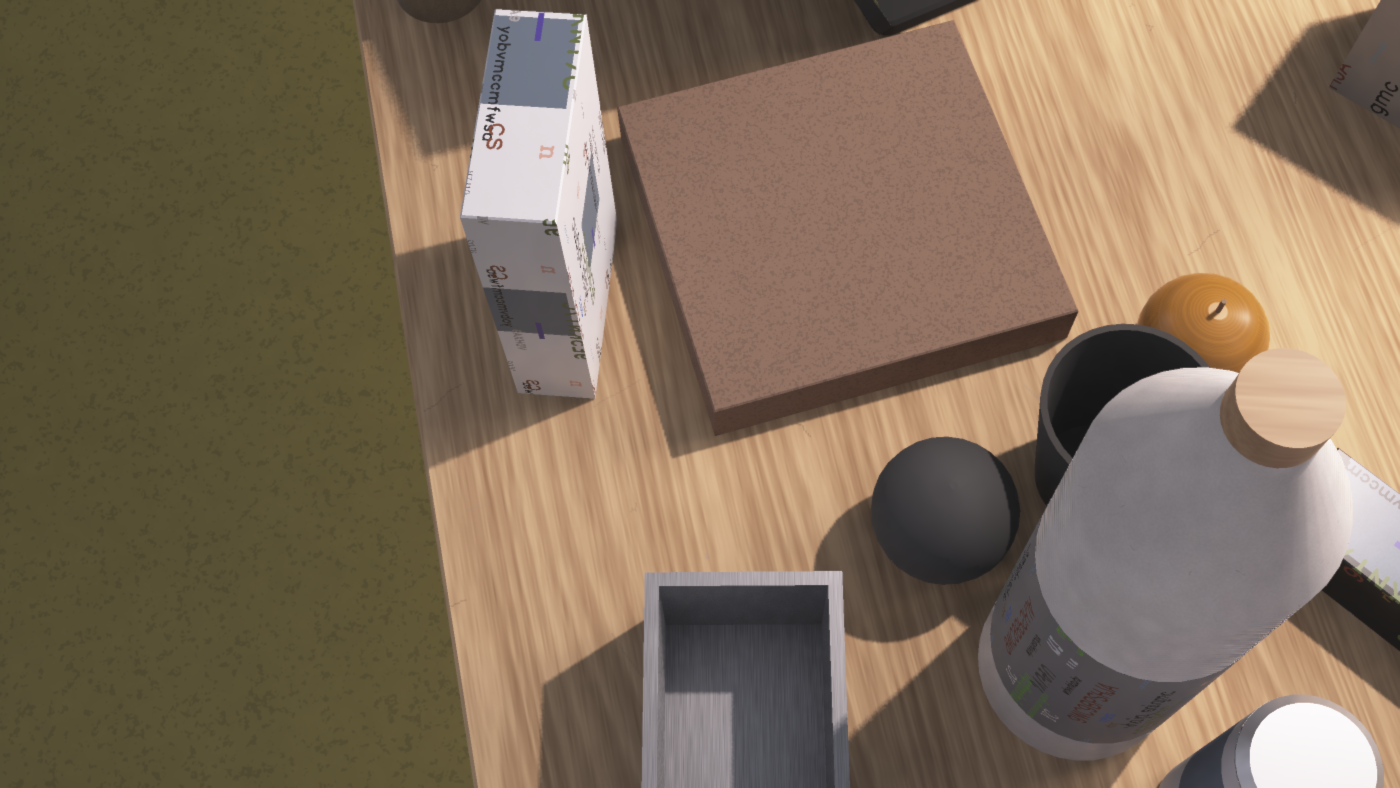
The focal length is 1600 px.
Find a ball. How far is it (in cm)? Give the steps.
Location: (945, 510)
Edge pixels: (870, 511), (1019, 511)
Size in pixels = 1019 - 870 = 149 px
Real size ≈ 6.5 cm
Distance from the camera = focal length · real size / size in pixels = 1600 · 6.5 / 149 = 69.8 cm
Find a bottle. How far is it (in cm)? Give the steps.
Location: (1169, 551)
Edge pixels: (1081, 443), (1252, 647)
Size in pixels = √((1252 - 1081)² + (647 - 443)²) = 266 px
Real size ≈ 8.7 cm
Distance from the camera = focal length · real size / size in pixels = 1600 · 8.7 / 266 = 52.3 cm
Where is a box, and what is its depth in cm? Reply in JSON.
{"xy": [542, 201], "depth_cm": 62.5}
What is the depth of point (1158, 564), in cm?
49.0
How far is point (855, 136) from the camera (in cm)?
80.2
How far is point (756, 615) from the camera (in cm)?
71.9
